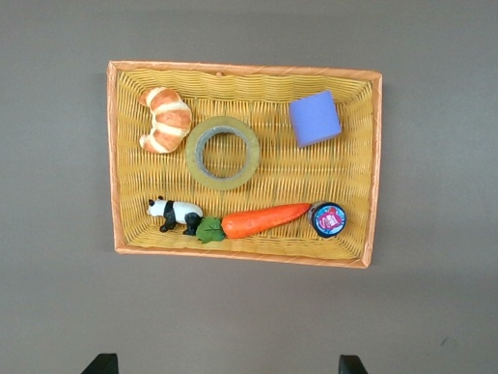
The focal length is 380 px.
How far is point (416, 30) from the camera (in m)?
0.569
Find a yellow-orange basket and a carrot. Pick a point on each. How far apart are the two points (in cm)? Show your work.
Yellow-orange basket: pixel (338, 169), depth ≈ 60.0 cm
Carrot: pixel (247, 222), depth ≈ 59.6 cm
Offset across the image ≈ 16.9 cm
Depth offset = 60.0 - 59.6 = 0.4 cm
Distance = √(offset across the image² + depth offset²) = √(16.9² + 0.4²) = 16.9 cm
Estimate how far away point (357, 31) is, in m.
0.574
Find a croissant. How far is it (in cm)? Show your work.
Location: (170, 111)
Opposite edges: (164, 87), (166, 152)
Size in pixels = √((166 - 164)² + (152 - 87)²) = 65 px
True size ≈ 9.7 cm
Depth = focal length × true size / size in pixels = 380 × 9.7 / 65 = 56.7 cm
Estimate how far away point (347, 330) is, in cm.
65.0
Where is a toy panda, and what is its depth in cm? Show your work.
Location: (177, 212)
Opposite edges: (148, 211), (200, 222)
Size in pixels = √((200 - 148)² + (222 - 211)²) = 53 px
True size ≈ 8.6 cm
Depth = focal length × true size / size in pixels = 380 × 8.6 / 53 = 61.7 cm
